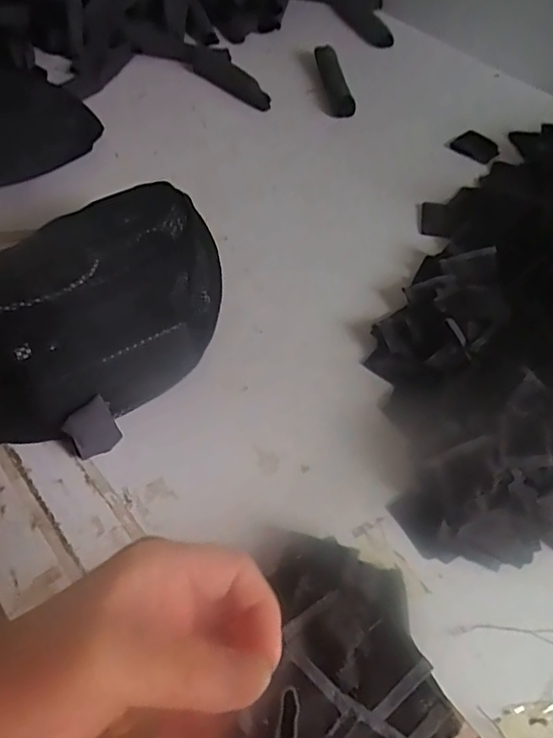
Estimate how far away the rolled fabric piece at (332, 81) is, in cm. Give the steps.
Endpoints: (322, 46), (346, 117)
Actual size ≈ 10.1 cm
Size in pixels = √((346 − 322)² + (117 − 46)²) = 75 px
Focal length ≈ 570 px
Depth = focal length × actual size / size in pixels = 570 × 10.1 / 75 = 76.8 cm
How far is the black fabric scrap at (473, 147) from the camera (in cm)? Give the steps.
Endpoints: (455, 137), (495, 157)
Actual size ≈ 5.5 cm
Size in pixels = √((495 − 455)² + (157 − 137)²) = 45 px
Depth = focal length × actual size / size in pixels = 570 × 5.5 / 45 = 69.7 cm
